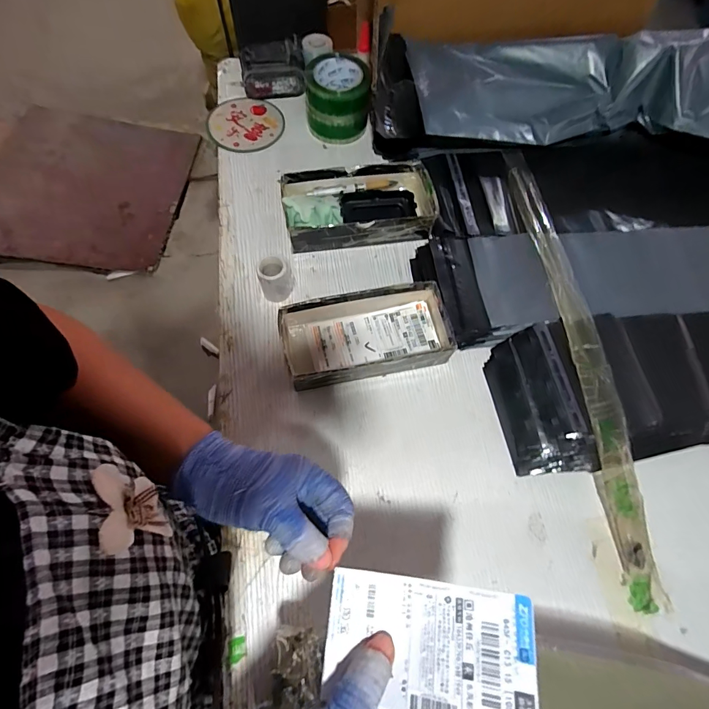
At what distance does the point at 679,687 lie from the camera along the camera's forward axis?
1.154 ft

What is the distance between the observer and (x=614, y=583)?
1.488ft

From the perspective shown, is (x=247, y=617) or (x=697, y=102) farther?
(x=697, y=102)

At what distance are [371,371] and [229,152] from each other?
0.470 metres

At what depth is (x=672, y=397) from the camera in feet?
1.720

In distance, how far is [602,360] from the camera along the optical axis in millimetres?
521

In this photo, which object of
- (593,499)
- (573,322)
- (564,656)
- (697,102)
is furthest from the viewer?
(697,102)

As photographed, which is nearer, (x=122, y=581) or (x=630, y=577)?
(x=122, y=581)

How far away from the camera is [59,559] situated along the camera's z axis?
183 millimetres

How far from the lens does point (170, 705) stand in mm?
214

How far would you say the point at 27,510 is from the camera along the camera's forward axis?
17.7cm

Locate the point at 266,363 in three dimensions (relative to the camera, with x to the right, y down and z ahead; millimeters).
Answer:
(-117, 12, 529)

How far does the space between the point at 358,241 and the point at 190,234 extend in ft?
3.865

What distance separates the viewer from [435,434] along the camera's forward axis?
0.513 m

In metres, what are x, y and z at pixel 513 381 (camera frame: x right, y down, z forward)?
(0.206, 0.035, 0.516)

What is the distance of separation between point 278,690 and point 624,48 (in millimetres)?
1024

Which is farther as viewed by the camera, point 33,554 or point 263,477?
point 263,477

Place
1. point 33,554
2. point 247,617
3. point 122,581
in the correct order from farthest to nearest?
point 247,617 > point 122,581 > point 33,554

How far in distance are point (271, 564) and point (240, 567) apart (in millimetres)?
34

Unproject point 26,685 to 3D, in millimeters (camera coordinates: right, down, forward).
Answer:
(-130, 131, 158)

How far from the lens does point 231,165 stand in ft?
2.216

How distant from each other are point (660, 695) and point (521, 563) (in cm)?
14.3

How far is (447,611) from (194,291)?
56.18 inches
